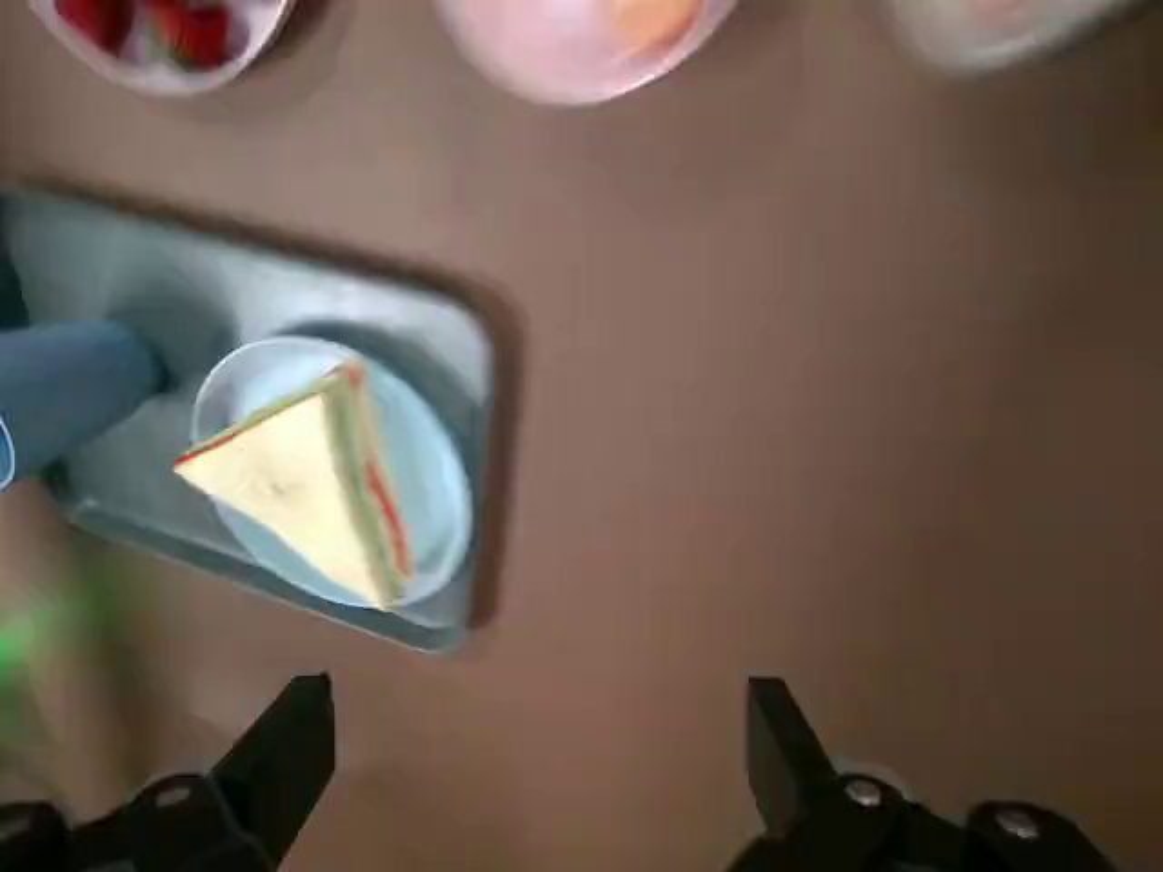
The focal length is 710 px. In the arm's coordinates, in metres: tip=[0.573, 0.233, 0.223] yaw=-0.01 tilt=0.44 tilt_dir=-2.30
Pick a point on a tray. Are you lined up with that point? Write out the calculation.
Tray: at (204, 295)
Going straight down, the gripper lands at: (700, 364)
Error right in the image ≈ -0.287 m
Error up in the image ≈ 0.019 m
Image right, in the arm's axes = (cos(yaw), sin(yaw)) = (cos(-0.01), sin(-0.01)) = (1.000, -0.010)
Image up, in the arm's axes = (-sin(yaw), cos(yaw)) = (0.010, 1.000)
Move = error right * image right + error up * image up = -0.287 * (1.000, -0.010) + 0.019 * (0.010, 1.000) = (-0.287, 0.022) m
New position = tip + move = (0.573, 0.233) + (-0.287, 0.022) = (0.286, 0.255) m
Length of the move = sqrt((-0.287)^2 + 0.022^2) = 0.288 m
Lined up (within 0.02 m)? 0.288 >= 0.02, so no
